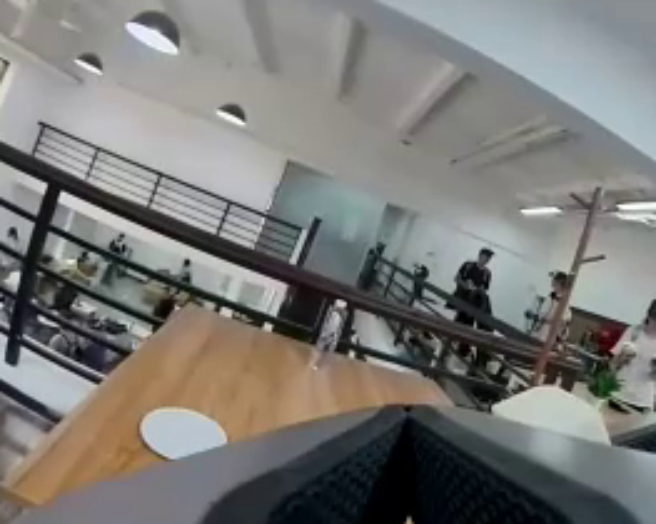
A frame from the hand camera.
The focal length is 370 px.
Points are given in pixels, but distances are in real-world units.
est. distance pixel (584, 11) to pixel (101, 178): 7.87 m
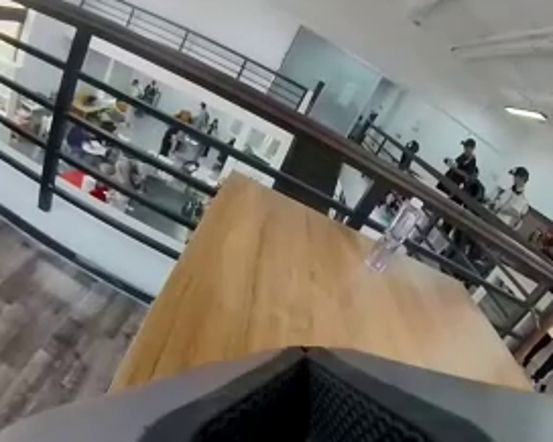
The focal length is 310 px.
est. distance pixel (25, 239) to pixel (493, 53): 6.12 m
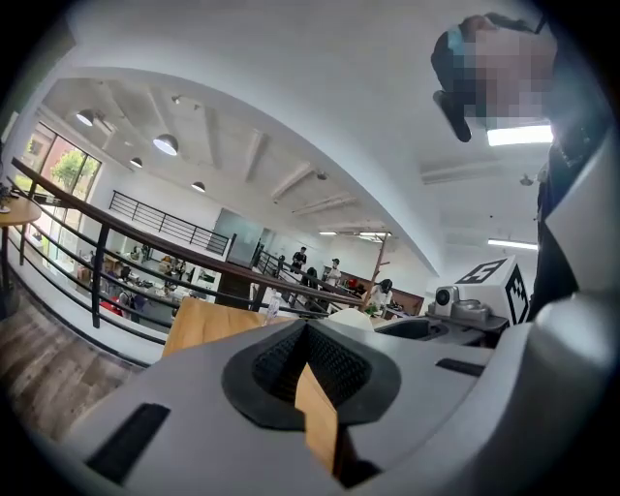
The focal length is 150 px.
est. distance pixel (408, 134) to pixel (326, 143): 1.59 m
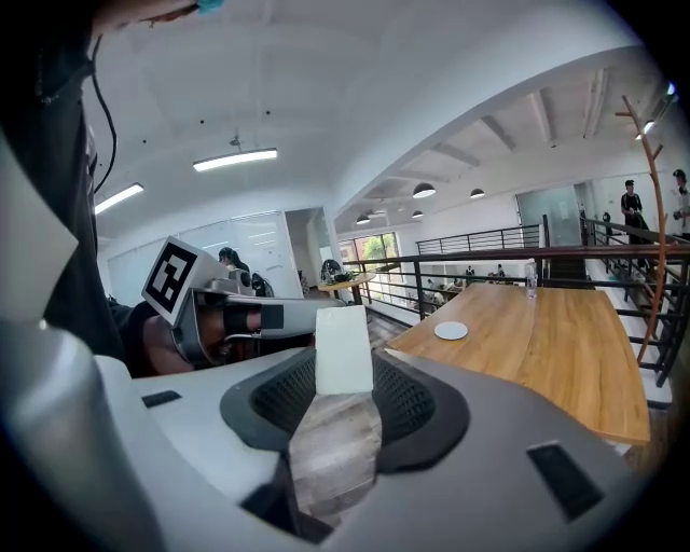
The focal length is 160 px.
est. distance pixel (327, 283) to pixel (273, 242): 1.45 m
